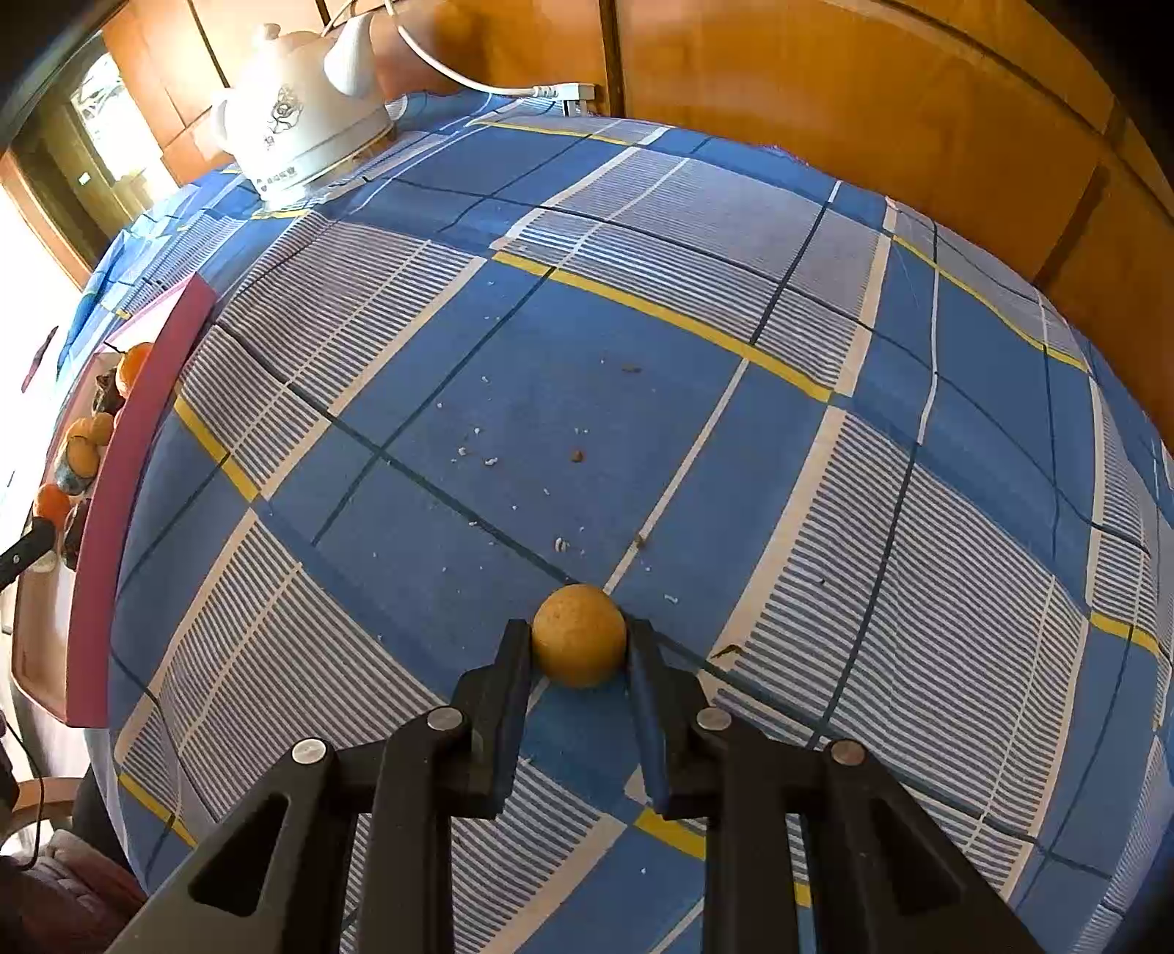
the small tan round fruit at (577, 634) distance from lens:
11 centimeters
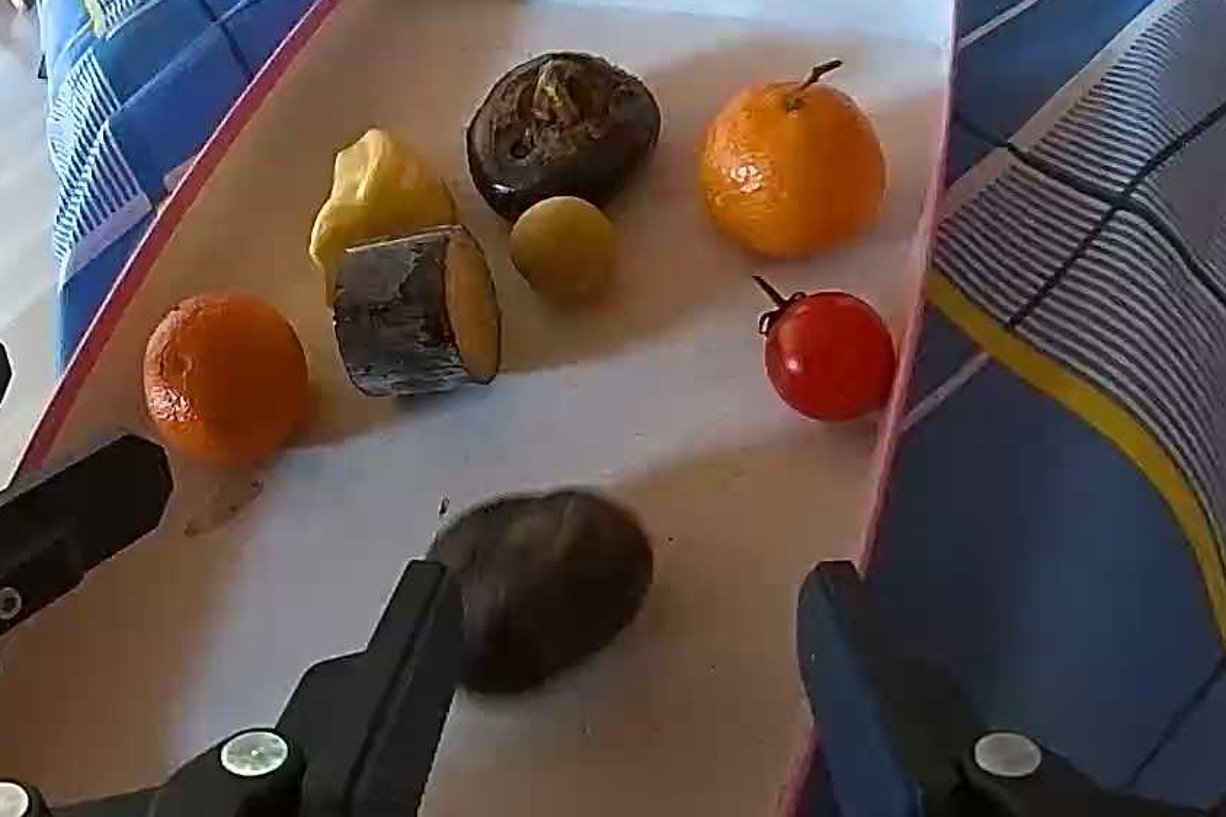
the small tan round fruit at (562, 243) distance from lens:
20 centimeters
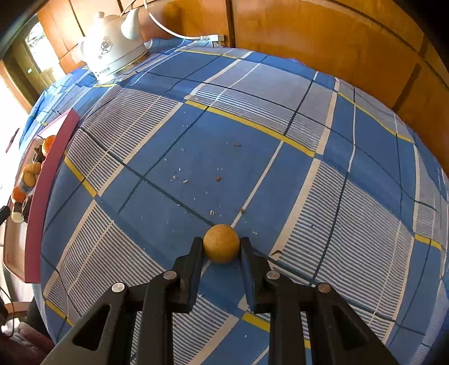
the small tan round fruit at (220, 241) distance from lens:
11 centimeters
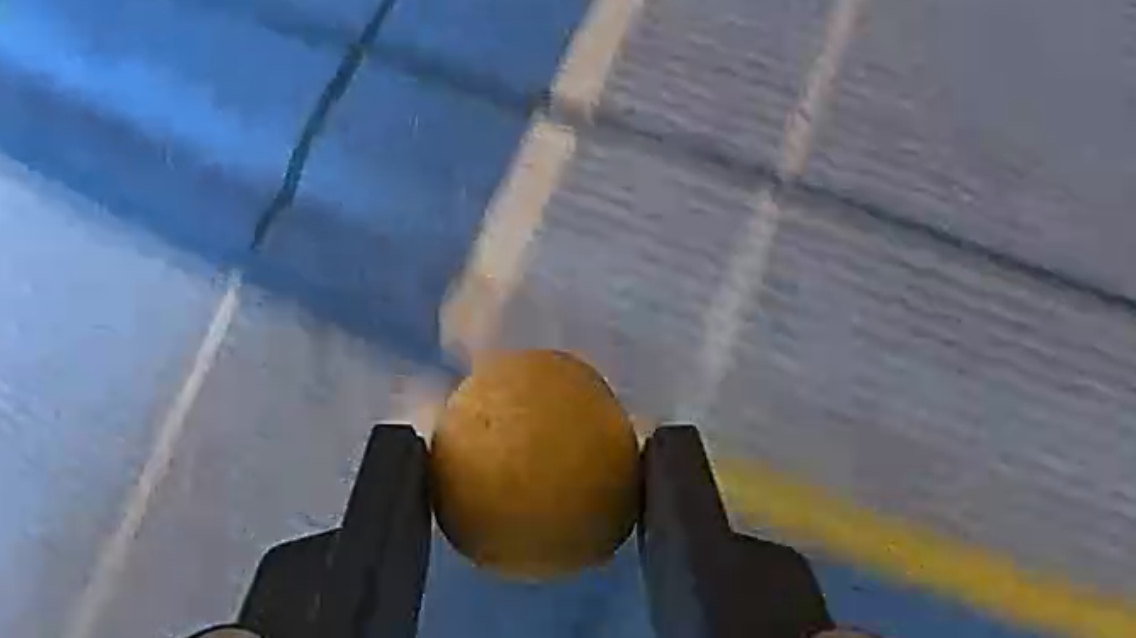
the small tan round fruit at (539, 443) distance from lens:
11 centimeters
